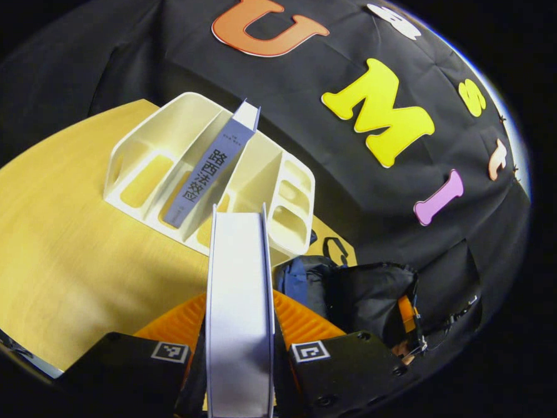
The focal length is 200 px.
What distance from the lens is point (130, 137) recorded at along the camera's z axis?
8.34 inches

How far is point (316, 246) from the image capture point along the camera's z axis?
2.259ft

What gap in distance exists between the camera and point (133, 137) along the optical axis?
0.721 ft

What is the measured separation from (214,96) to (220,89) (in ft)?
0.103

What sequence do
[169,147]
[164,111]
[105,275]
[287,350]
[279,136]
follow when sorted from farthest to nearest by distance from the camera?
[279,136], [169,147], [164,111], [105,275], [287,350]

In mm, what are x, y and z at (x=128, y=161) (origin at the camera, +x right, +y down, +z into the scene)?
(-255, -98, 261)

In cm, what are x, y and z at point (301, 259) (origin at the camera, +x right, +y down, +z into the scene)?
(5.9, 14.2, 48.0)

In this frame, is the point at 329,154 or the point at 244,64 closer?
the point at 244,64

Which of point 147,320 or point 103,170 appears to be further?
point 103,170

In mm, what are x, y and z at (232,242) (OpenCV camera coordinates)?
(-32, 27, 135)

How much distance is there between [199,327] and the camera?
0.083 meters

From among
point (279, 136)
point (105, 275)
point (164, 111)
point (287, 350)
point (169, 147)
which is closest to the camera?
point (287, 350)

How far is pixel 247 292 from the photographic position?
111 mm

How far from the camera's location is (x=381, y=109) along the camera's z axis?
507mm

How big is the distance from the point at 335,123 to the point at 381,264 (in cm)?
48.3

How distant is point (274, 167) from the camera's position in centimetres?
41.6

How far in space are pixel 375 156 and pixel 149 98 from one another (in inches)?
32.53

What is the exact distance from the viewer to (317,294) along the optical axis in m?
0.481

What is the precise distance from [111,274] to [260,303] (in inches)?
10.42

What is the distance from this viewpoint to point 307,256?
50.1 centimetres

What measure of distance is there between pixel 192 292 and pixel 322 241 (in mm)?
551

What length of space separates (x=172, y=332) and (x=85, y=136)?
0.526 metres

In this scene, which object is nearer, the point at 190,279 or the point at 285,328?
the point at 285,328
